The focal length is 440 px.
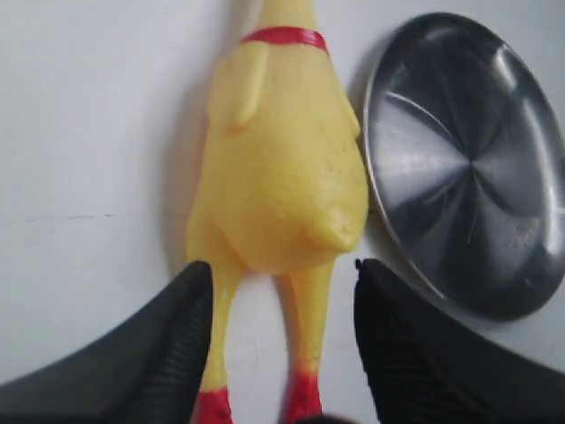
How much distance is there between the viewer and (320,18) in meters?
0.31

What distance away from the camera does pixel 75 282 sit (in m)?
0.21

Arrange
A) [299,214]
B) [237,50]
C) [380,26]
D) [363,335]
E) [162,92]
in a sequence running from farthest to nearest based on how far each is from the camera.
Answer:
[380,26], [162,92], [237,50], [299,214], [363,335]

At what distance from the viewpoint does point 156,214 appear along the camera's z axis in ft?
0.76

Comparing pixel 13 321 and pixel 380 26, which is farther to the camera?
pixel 380 26

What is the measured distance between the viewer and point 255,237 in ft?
0.66

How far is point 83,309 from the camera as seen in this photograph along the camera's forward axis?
20.8 cm

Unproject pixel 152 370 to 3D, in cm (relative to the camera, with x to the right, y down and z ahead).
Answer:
(-2.0, 2.4, 6.8)

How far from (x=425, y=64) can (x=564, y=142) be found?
17.3cm

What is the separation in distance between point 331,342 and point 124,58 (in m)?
0.21

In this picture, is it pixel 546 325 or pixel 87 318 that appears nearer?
pixel 87 318

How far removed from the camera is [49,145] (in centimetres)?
21.7

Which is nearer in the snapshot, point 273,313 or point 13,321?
point 13,321

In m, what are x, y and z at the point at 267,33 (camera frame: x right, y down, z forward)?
(-0.008, -0.094, 0.229)

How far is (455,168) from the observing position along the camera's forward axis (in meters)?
0.36

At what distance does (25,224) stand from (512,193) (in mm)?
371

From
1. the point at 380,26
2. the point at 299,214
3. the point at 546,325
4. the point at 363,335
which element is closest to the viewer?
the point at 363,335

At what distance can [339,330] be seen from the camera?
28.0 cm

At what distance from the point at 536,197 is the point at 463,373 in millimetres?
395

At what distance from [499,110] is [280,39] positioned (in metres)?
0.26

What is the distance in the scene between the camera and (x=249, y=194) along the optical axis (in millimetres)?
196

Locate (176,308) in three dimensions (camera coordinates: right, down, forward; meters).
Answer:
(-0.021, 0.019, 0.089)

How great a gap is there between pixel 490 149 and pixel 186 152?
0.28m
